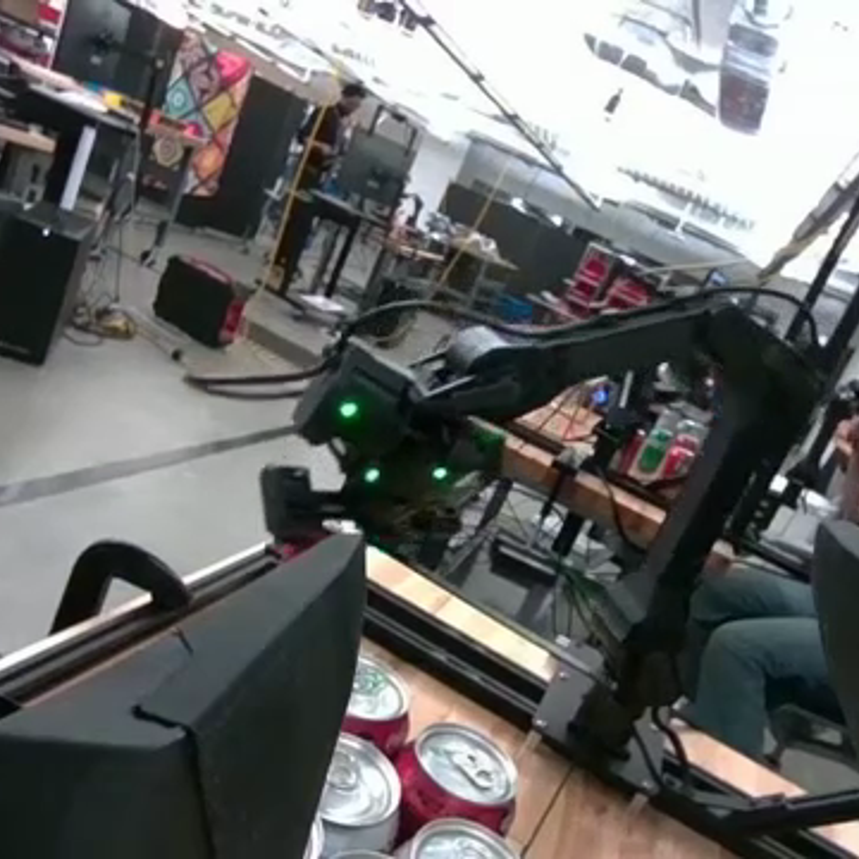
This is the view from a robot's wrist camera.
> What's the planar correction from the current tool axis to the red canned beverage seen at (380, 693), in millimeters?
72 to the left / 207 down
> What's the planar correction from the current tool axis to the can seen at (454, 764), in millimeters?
32 to the left / 220 down
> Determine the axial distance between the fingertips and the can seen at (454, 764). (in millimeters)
198
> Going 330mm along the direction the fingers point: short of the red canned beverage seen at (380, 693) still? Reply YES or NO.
NO
